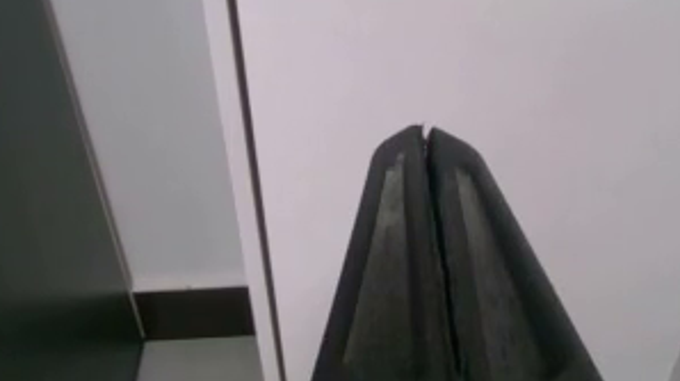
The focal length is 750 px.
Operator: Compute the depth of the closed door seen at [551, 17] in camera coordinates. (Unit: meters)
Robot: Roughly 0.313 metres
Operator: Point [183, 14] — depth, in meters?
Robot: Roughly 0.595 metres
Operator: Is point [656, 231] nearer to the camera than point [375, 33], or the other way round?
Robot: Point [375, 33]
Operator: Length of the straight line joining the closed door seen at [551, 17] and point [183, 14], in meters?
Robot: Roughly 0.356 metres
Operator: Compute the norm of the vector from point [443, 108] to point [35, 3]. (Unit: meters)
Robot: Roughly 0.359 metres
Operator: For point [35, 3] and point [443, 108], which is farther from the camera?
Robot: Point [35, 3]
